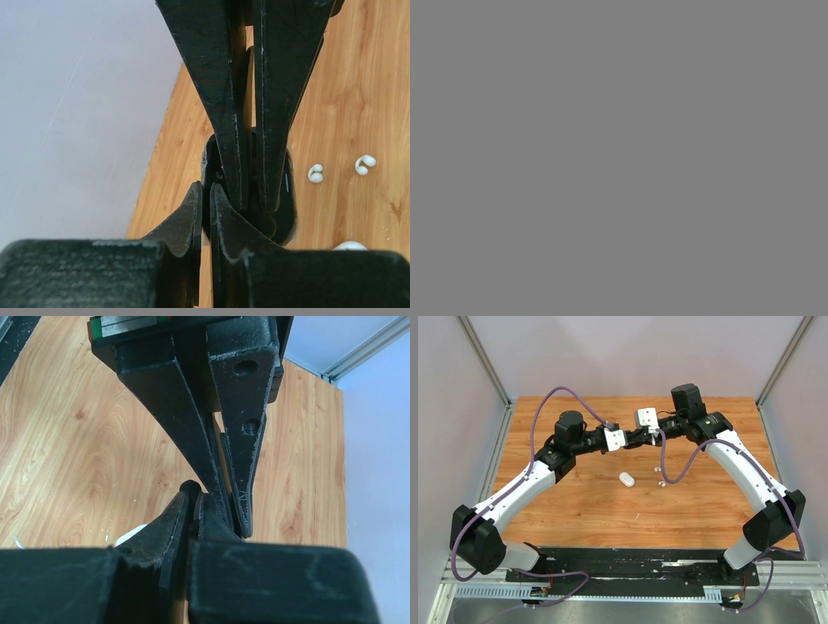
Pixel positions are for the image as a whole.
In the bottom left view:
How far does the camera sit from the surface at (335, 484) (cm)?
64.5
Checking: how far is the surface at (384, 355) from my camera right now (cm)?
67.6
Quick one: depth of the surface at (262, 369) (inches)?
3.5
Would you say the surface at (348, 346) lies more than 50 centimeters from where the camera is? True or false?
True
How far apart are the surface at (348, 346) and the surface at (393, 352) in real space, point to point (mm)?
107
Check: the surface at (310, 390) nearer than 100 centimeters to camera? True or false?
True
